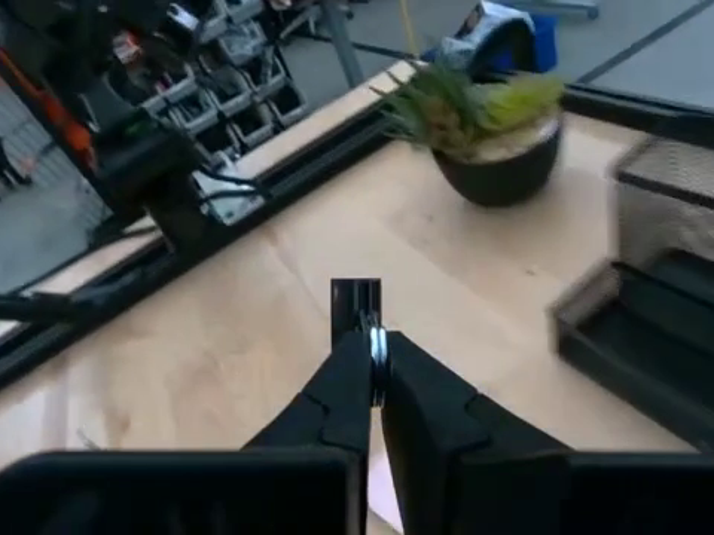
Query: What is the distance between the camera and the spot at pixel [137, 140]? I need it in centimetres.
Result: 42.1 cm
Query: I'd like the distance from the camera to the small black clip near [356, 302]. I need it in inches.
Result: 5.1 in
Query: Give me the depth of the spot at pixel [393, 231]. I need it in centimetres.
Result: 42.8 cm
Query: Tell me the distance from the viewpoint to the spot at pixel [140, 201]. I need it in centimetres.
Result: 45.5 cm
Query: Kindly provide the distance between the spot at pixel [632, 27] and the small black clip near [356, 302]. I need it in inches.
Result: 107.1 in
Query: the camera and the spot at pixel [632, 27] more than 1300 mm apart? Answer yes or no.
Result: Yes
